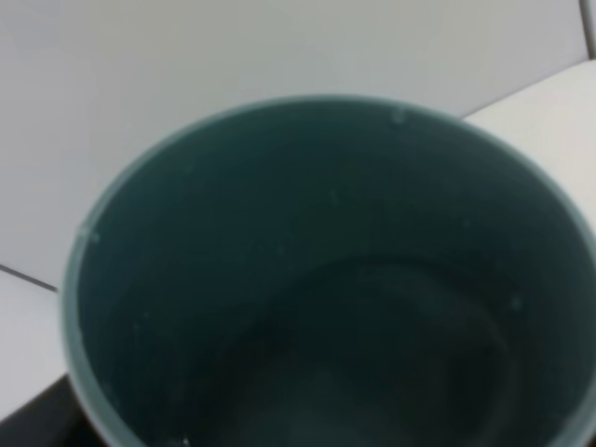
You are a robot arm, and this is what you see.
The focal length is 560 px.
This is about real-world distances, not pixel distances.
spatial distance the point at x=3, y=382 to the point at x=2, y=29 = 18.2 cm.
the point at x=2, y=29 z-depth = 26.2 cm.
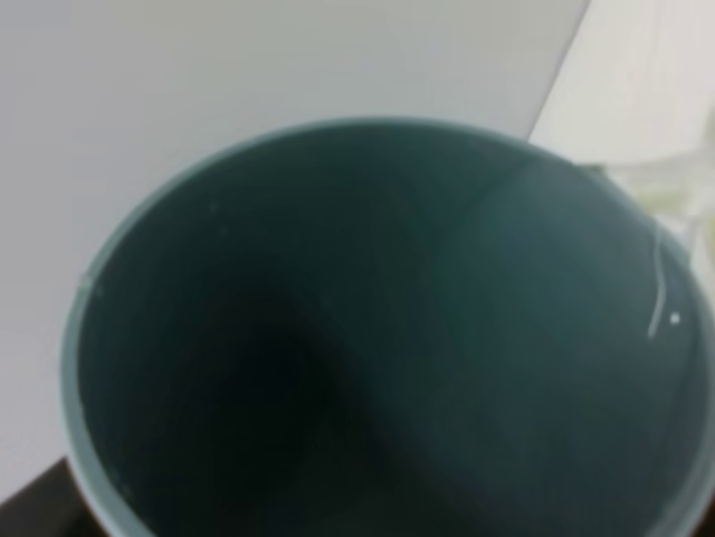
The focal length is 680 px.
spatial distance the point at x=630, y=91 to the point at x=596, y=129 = 2.2 cm.
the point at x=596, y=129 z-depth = 29.9 cm.
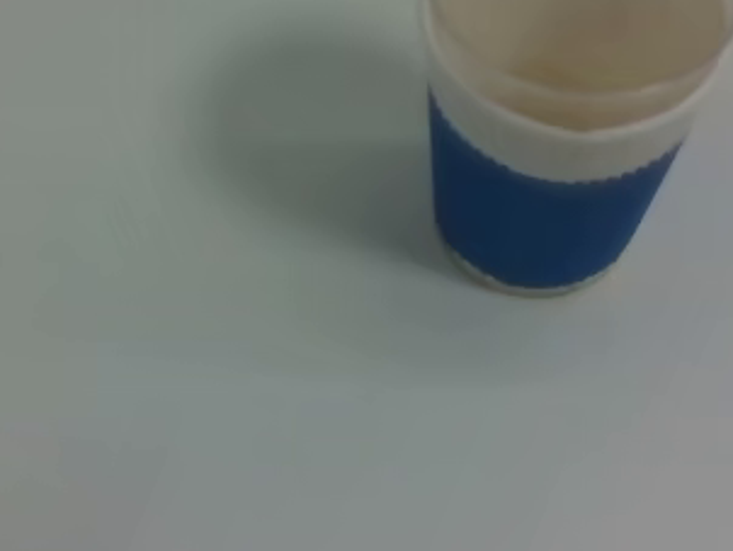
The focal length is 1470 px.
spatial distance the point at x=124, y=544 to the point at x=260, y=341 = 6.9 cm.
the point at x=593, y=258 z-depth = 40.1 cm.
